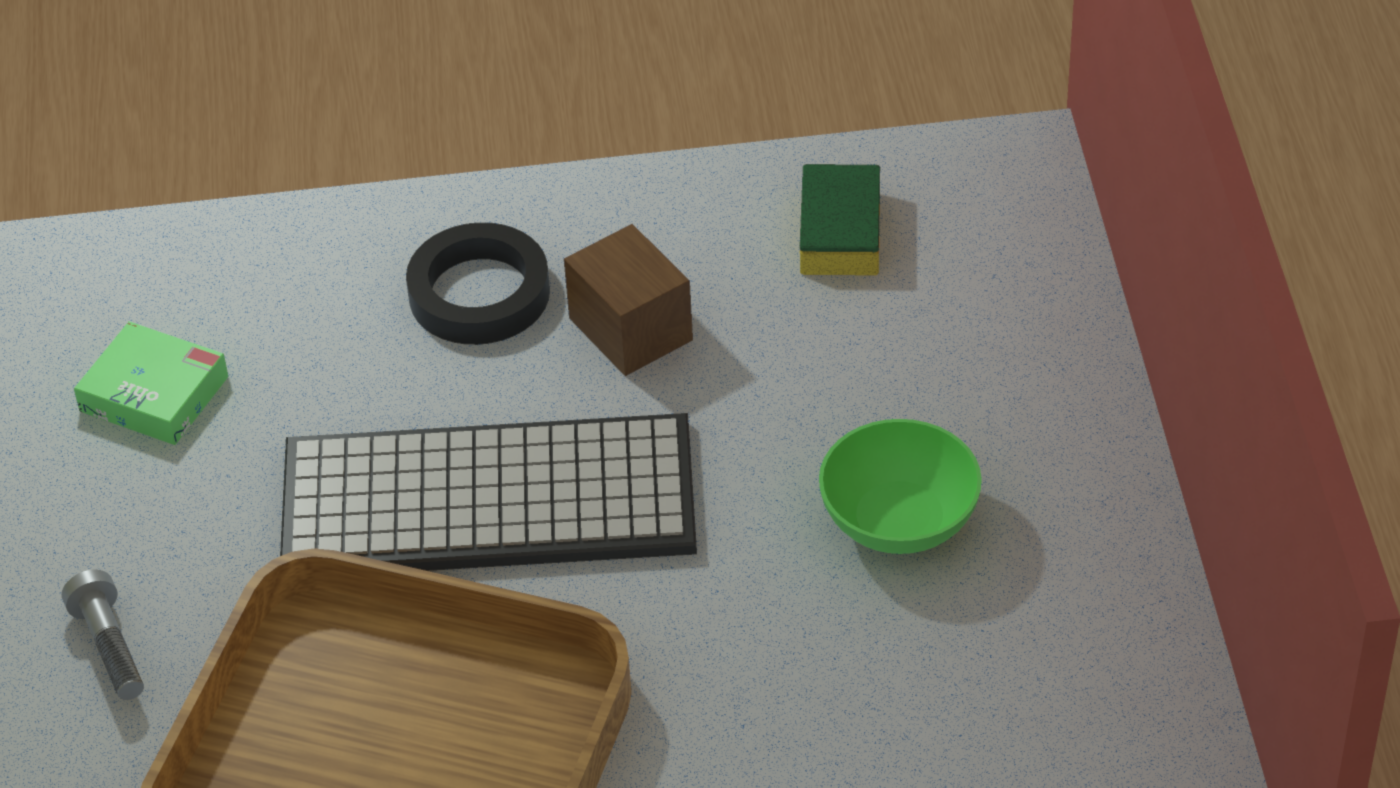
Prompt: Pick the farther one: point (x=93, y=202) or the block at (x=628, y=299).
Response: point (x=93, y=202)

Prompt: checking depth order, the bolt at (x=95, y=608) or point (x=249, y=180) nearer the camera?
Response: the bolt at (x=95, y=608)

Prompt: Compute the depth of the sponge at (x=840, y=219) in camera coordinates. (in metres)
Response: about 2.55 m

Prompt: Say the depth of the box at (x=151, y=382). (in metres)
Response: about 2.47 m

